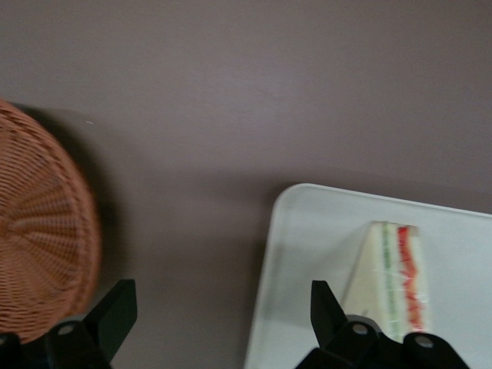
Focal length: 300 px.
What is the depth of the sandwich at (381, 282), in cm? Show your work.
True size ≈ 8.2 cm
Edges: (347, 286), (426, 277)
Size in pixels = √((426 − 347)² + (286 − 277)²) = 80 px
Distance = focal length × true size / size in pixels = 300 × 8.2 / 80 = 30.8 cm
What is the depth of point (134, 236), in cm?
35.0
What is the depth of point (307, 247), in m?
0.34
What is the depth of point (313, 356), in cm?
8.4
